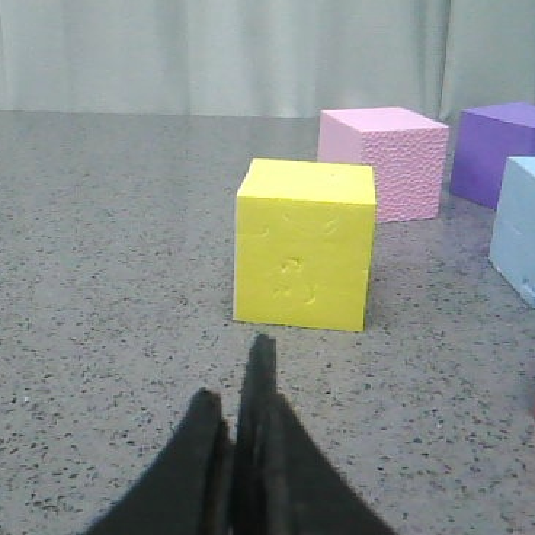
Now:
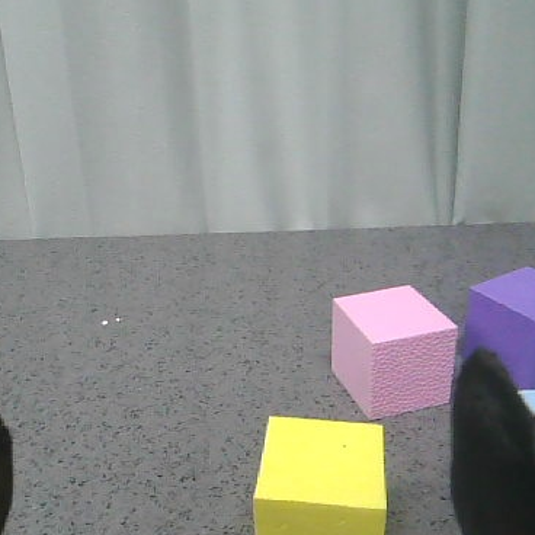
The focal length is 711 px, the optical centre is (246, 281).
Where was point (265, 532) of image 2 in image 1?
[246, 242]
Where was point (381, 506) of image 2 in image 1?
[372, 203]
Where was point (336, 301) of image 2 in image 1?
[324, 113]
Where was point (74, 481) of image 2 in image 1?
[42, 250]
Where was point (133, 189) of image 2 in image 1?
[115, 61]
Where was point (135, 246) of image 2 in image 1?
[115, 119]
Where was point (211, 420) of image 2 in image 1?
[189, 220]
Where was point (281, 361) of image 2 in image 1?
hidden
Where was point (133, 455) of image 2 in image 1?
[105, 238]
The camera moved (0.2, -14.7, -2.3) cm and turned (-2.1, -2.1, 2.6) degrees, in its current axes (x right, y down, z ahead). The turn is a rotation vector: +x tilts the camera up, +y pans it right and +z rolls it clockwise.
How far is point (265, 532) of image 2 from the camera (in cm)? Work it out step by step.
Match in image 1: (246, 242)
Lens distortion: small
Corrected for the turn = (246, 242) rotated by (2.1, 2.1, -2.6) degrees = (270, 215)
Parallax in y = 215 - 532 = -317 px
Pixels from centre = 215 - 281 = -66 px
Depth = (focal length * move down - pixels from centre * move ahead) / parallax = (711 * (-14.7) - (-66) * (-2.3)) / (-317) = (-10451.7 - 151.8) / (-317) = -10603.5 / (-317) = 33.4 cm
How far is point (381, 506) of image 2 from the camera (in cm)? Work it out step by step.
Match in image 1: (372, 203)
Lens distortion: small
Corrected for the turn = (372, 203) rotated by (2.1, 2.1, -2.6) degrees = (395, 170)
Parallax in y = 170 - 506 = -336 px
Pixels from centre = 170 - 281 = -111 px
Depth = (focal length * move down - pixels from centre * move ahead) / parallax = (711 * (-14.7) - (-111) * (-2.3)) / (-336) = (-10451.7 - 255.3) / (-336) = -10707 / (-336) = 31.9 cm
